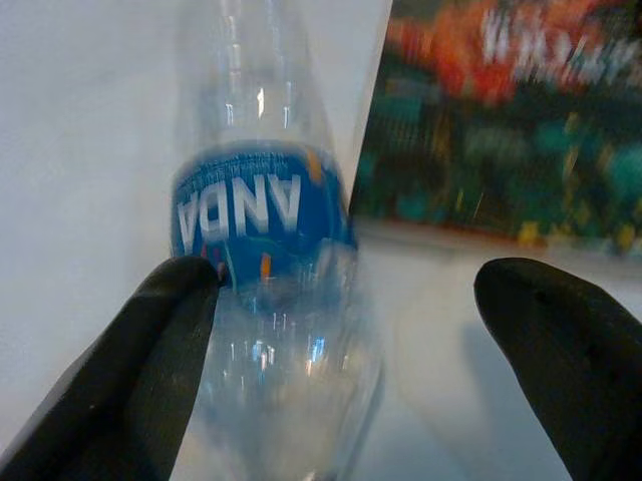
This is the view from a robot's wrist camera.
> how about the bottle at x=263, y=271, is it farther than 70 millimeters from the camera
Yep.
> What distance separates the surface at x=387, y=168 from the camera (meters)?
0.164 meters.
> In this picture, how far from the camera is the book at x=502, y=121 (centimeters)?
17.8 centimeters.
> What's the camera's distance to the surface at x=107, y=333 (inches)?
2.6 inches.
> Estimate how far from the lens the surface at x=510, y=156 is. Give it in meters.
0.166 meters.
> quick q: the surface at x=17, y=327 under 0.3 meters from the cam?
Yep.
